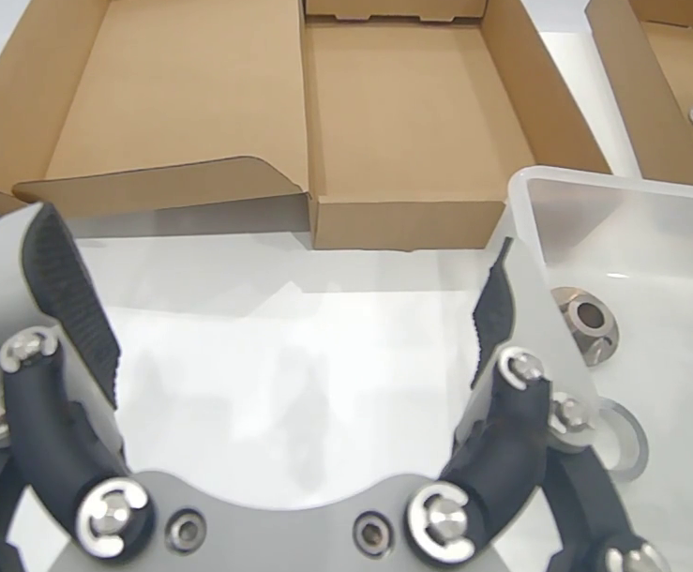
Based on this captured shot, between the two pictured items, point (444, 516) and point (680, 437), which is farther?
point (680, 437)

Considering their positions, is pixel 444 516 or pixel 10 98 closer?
pixel 444 516

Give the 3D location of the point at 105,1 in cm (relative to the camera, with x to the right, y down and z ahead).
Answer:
(-24.9, -29.8, 39.7)

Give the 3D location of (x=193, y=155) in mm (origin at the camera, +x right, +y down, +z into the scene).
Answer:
(-115, -99, 323)

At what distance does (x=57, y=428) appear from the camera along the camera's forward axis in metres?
0.073

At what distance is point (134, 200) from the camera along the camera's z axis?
0.275 meters

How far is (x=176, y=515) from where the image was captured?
0.066 meters

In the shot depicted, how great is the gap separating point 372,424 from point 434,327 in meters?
0.082

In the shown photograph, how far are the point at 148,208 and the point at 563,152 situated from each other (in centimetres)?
33.6

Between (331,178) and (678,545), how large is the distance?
0.333 metres

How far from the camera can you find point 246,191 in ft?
0.927

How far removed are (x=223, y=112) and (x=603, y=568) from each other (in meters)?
0.345

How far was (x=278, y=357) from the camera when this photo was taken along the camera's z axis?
319 mm

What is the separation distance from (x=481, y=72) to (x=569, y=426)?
466mm

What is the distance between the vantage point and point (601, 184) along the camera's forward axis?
1.006 feet

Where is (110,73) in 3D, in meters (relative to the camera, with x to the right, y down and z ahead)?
(-0.214, -0.193, 0.359)

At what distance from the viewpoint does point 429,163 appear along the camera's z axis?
1.348ft

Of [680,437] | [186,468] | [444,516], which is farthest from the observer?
[680,437]

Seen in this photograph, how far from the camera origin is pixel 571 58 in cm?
49.5

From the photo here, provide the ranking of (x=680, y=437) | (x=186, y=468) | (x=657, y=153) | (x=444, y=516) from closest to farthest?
(x=444, y=516) < (x=186, y=468) < (x=680, y=437) < (x=657, y=153)

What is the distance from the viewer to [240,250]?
0.349 metres

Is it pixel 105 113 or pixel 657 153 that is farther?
pixel 657 153
